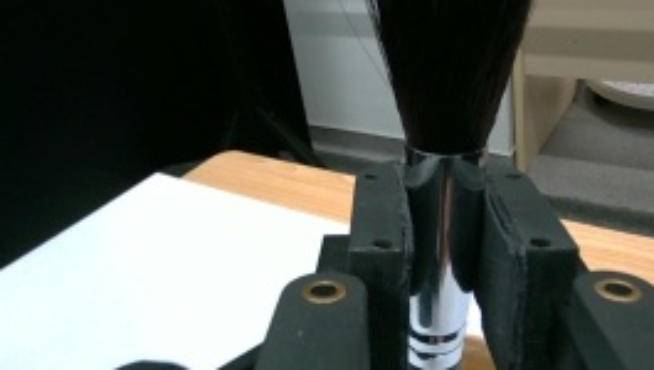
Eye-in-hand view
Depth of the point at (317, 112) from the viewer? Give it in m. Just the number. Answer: 1.899
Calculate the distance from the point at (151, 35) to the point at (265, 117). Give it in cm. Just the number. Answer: 37.8
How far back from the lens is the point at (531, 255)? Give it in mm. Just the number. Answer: 71
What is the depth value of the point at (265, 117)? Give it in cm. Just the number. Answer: 164.7
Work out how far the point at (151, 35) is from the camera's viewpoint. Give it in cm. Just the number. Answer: 149.4
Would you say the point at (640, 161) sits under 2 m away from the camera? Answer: yes
